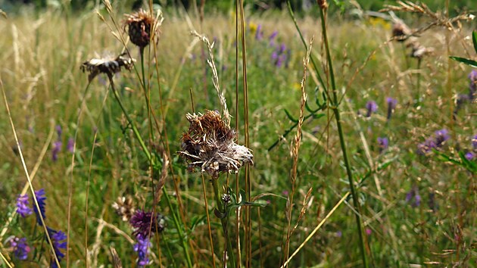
The range from the camera to the clump of dried flowers at 212,145 is 39.2 cm.
A grasp on the clump of dried flowers at 212,145 requires a jaw opening of about 4.0 cm.
From the lens, the purple wildflower at 41,206 is about 61.5 cm away.
The range from the camera to the dry grass stalk at 215,76 is 41.7 cm.
The purple wildflower at 41,206 and the dry grass stalk at 215,76 sit about 26.5 cm from each other.
